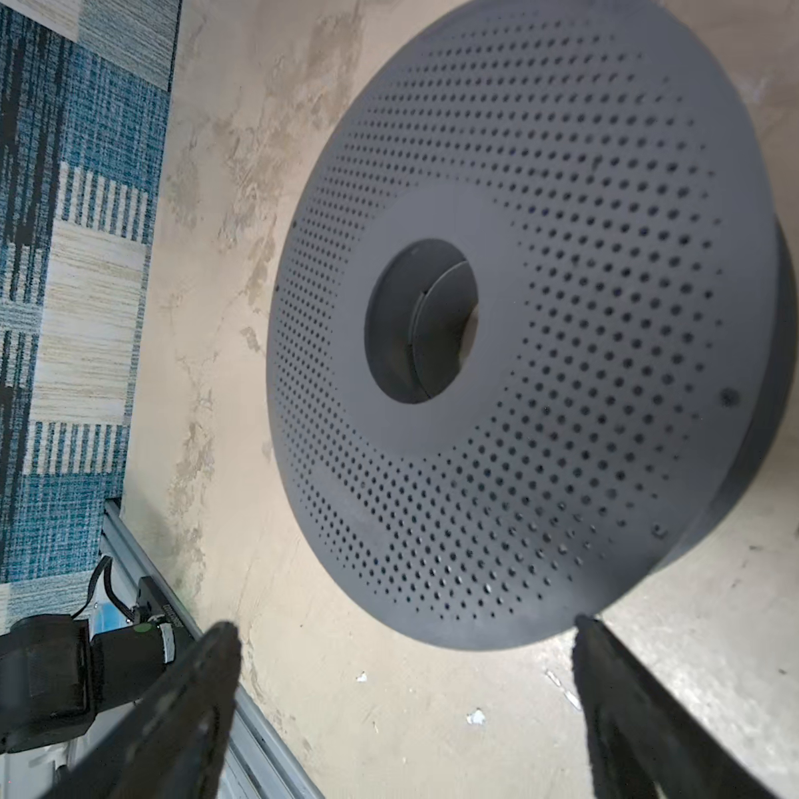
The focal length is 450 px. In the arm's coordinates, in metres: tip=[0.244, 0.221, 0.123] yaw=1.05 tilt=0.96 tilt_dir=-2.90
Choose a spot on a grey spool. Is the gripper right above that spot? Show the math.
Grey spool: pixel (538, 168)
Going straight down, the gripper lands at: (506, 608)
Error right in the picture: about 0.019 m
Error up in the picture: about 0.114 m
Picture right, in the arm's axes = (cos(yaw), sin(yaw)) = (cos(1.05), sin(1.05)) = (0.498, 0.867)
Picture up, in the arm's axes = (-sin(yaw), cos(yaw)) = (-0.867, 0.498)
Move = error right * picture right + error up * picture up = 0.019 * (0.498, 0.867) + 0.114 * (-0.867, 0.498) = (-0.089, 0.073) m
Target = tip + move = (0.244, 0.221) + (-0.089, 0.073) = (0.155, 0.294) m
Length of the move = sqrt((-0.089)^2 + 0.073^2) = 0.115 m
Lined up (within 0.02 m)? 0.115 >= 0.02, so no
